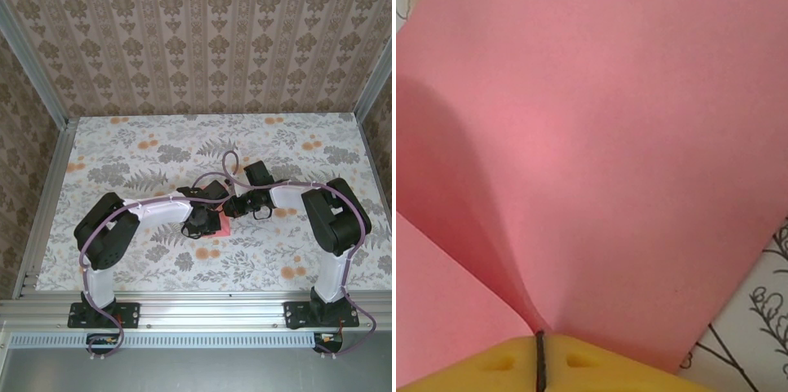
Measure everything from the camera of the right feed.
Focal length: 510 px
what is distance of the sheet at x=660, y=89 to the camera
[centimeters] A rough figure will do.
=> 9
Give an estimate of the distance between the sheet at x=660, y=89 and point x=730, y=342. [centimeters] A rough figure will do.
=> 4
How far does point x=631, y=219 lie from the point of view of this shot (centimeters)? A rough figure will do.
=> 9
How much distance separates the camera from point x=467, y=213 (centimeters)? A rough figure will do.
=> 11
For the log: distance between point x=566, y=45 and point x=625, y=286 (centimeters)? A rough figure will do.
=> 5
